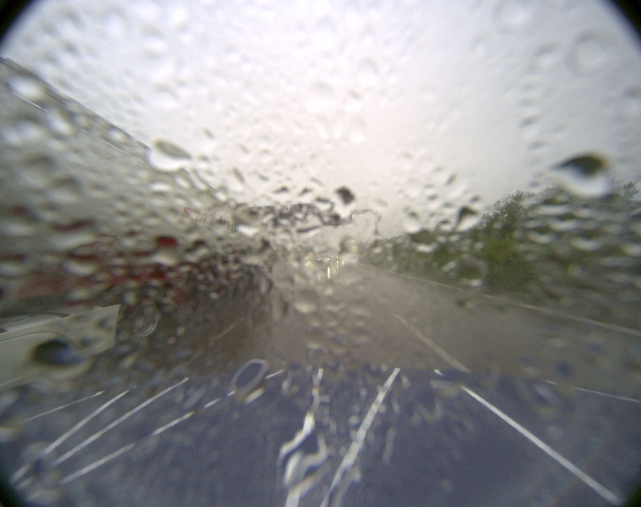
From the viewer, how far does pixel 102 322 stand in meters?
3.21

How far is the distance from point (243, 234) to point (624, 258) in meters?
11.4

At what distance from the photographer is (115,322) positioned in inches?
133

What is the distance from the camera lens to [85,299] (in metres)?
3.40

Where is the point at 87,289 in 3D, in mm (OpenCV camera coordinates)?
(-3518, 507, 3386)

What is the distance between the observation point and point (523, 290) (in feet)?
25.3

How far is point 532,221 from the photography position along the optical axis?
104ft

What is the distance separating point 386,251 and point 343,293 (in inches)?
923

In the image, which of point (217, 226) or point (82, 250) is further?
point (217, 226)

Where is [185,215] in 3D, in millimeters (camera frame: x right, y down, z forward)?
(-3119, -925, 5145)

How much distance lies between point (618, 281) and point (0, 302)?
13.0 m

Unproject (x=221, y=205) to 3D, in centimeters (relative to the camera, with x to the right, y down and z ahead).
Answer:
(-355, -181, 800)

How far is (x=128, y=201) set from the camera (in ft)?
12.0

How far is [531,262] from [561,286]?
2088 millimetres

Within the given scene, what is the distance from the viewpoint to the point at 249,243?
380 inches

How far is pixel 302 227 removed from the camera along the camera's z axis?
119 ft

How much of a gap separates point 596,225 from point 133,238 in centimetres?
4302

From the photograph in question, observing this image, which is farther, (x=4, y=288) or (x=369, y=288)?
(x=369, y=288)

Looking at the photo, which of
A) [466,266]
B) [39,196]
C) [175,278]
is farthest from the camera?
[466,266]

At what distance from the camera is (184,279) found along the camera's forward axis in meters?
5.06

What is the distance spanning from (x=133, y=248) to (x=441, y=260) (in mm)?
13640

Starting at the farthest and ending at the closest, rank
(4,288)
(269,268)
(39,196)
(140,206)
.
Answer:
(269,268)
(140,206)
(4,288)
(39,196)

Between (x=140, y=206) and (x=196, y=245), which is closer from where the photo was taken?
(x=140, y=206)
